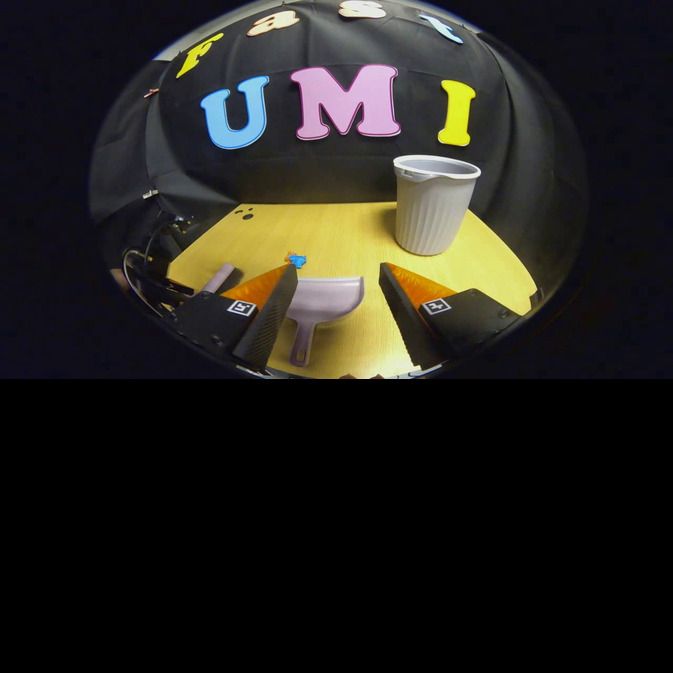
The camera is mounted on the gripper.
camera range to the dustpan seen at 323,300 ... 27.9 cm
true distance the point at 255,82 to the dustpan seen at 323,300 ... 78.2 cm
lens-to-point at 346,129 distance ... 52.7 cm
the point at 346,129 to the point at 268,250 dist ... 50.1 cm
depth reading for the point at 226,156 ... 59.2 cm
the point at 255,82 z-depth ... 43.6 cm
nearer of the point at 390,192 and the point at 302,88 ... The point at 302,88
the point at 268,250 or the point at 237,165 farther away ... The point at 237,165
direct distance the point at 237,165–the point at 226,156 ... 7.6 cm
